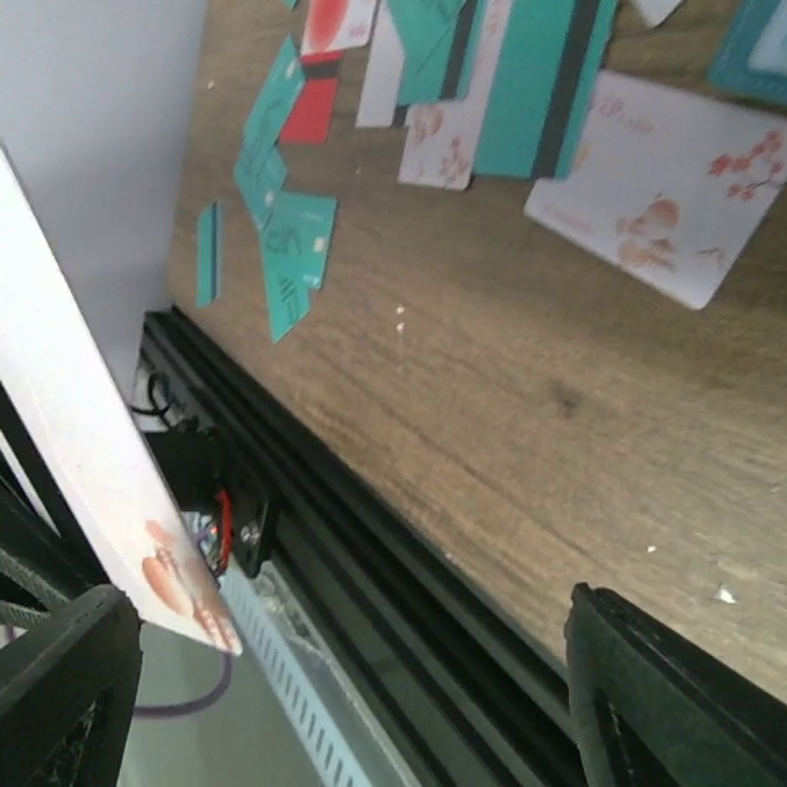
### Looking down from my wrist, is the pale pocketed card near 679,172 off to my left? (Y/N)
N

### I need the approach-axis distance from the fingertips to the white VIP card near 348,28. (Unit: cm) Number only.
35.5

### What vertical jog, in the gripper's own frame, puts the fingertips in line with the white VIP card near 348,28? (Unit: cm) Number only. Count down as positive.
-10.7

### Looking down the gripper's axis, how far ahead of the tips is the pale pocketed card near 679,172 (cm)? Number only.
13.6

